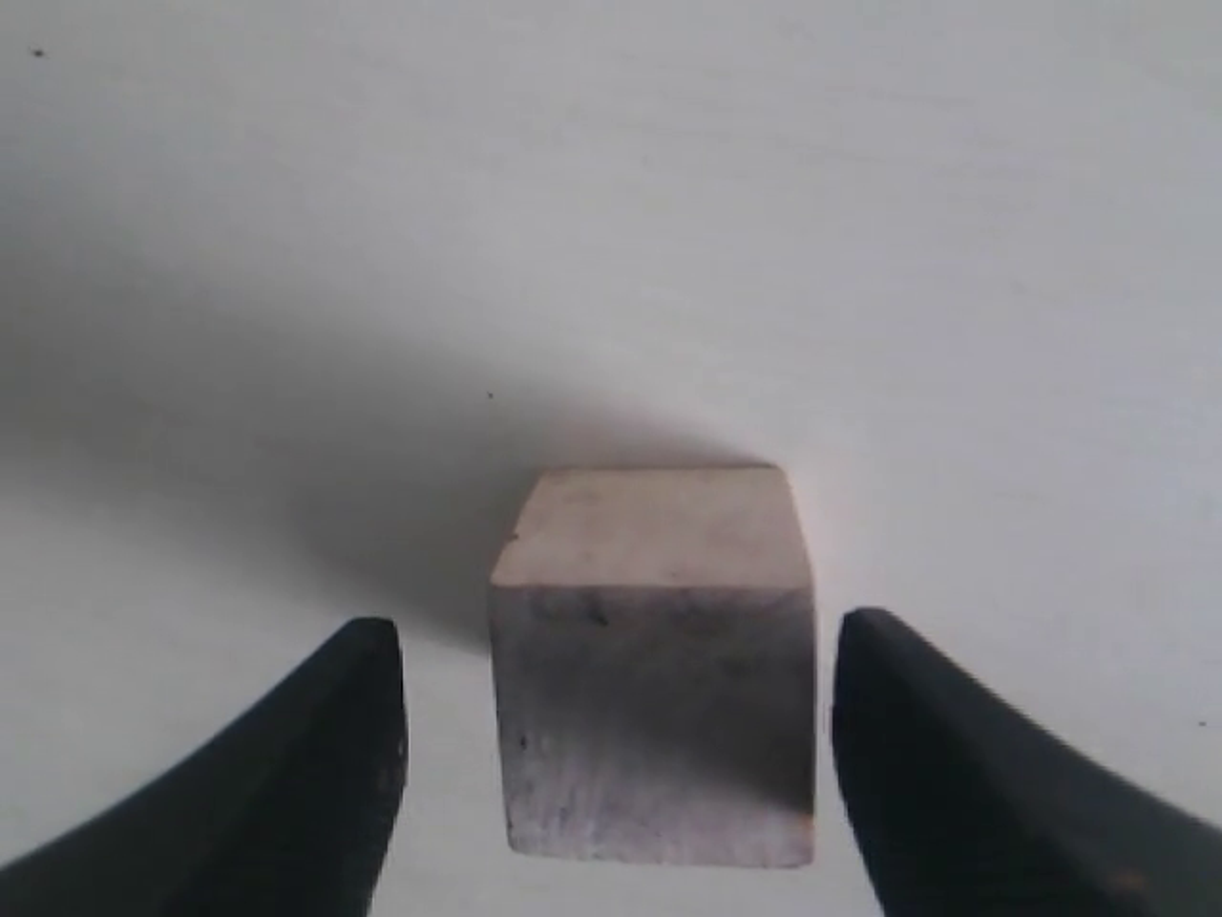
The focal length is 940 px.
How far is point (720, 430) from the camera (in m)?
0.147
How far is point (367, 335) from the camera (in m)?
0.147
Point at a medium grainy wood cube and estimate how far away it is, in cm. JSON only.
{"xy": [655, 602], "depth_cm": 11.0}
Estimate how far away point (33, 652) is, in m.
0.172
